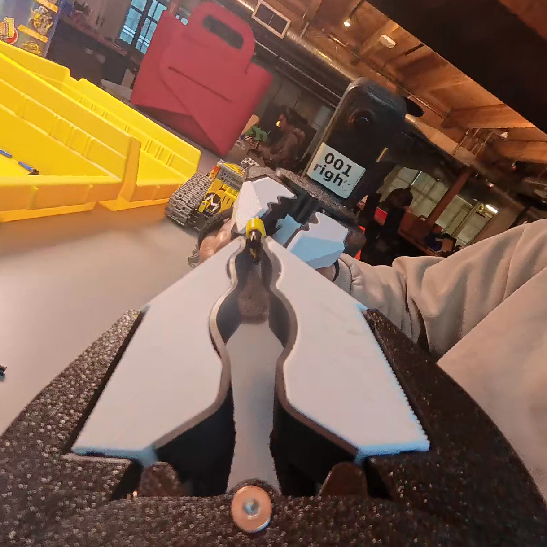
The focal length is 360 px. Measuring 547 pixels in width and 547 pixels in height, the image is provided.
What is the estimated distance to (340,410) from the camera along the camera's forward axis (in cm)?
7.1

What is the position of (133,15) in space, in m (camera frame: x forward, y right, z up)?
(4.427, -1.734, 3.140)

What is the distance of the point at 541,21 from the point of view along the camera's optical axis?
3.45 m

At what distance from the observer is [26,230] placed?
327mm

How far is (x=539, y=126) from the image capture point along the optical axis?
13.033 ft

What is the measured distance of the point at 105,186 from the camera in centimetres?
40.2

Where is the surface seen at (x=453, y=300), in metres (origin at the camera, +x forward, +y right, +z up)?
(0.414, 0.201, -0.032)

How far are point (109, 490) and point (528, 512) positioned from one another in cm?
6.5

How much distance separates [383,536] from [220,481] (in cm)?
18.8

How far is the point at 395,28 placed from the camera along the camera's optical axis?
16.394ft

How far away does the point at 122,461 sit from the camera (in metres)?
0.06

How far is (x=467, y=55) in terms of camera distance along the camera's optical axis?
12.133 ft

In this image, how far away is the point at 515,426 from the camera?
0.26 metres

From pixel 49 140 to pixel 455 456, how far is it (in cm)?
50.9

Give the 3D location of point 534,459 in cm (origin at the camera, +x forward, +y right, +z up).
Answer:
(23.9, 16.9, -12.2)
